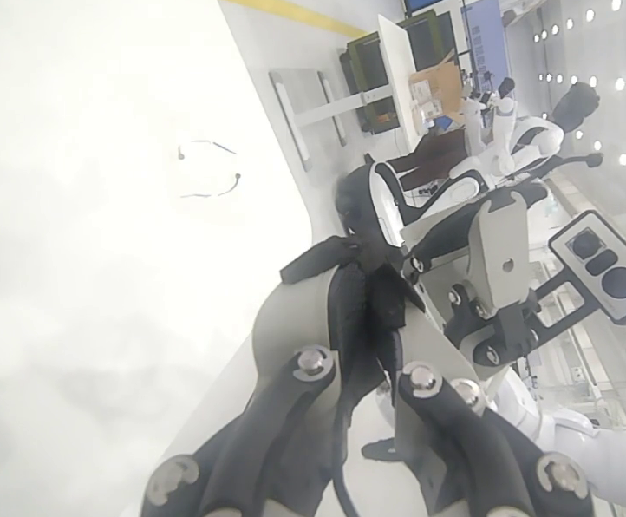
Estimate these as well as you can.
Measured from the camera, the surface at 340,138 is 2.72 metres away.
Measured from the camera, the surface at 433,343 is 0.10 metres away.
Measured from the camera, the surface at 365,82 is 2.83 metres away.
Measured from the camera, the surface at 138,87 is 0.36 metres away.
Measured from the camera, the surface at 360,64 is 2.80 metres away.
